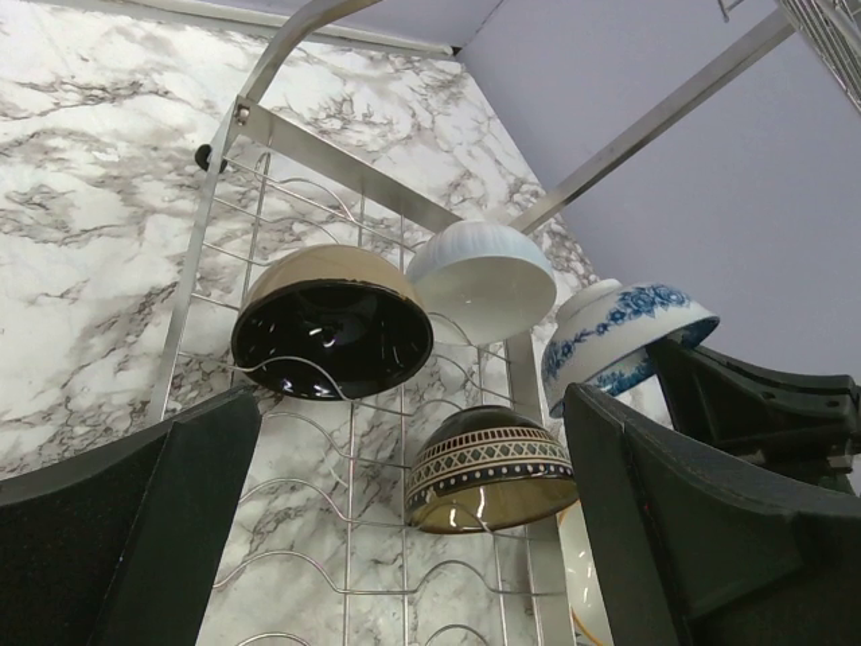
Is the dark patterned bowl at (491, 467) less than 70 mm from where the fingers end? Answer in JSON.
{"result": false}
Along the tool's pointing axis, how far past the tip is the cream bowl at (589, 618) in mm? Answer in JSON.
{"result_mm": 12}
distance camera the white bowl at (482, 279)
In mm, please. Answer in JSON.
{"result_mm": 380}
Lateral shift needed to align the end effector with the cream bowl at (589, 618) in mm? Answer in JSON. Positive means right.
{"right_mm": 135}
